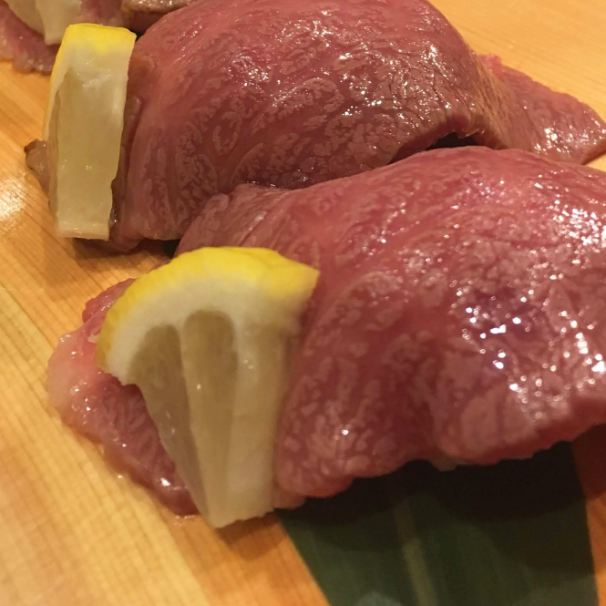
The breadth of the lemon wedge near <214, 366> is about 23 mm.
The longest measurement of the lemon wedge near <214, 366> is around 35 mm.
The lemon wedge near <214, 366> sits 149 mm from the camera.
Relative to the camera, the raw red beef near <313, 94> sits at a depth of 169 mm.
